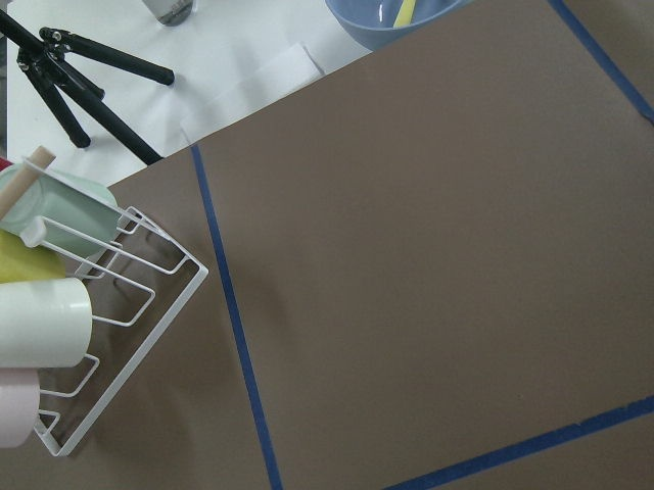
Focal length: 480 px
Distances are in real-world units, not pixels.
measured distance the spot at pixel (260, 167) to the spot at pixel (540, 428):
34.7 centimeters
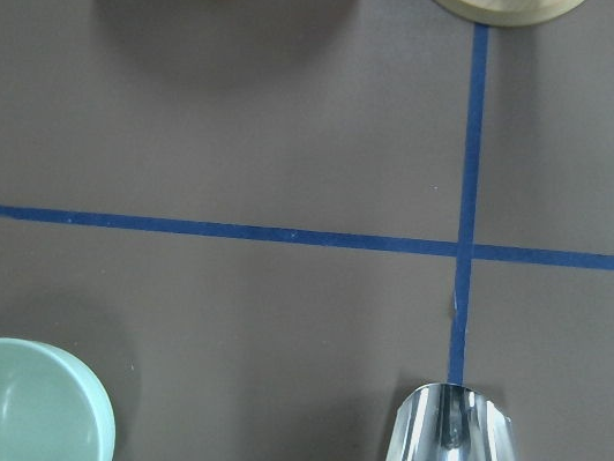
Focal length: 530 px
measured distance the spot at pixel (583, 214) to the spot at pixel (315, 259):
18.1 centimeters
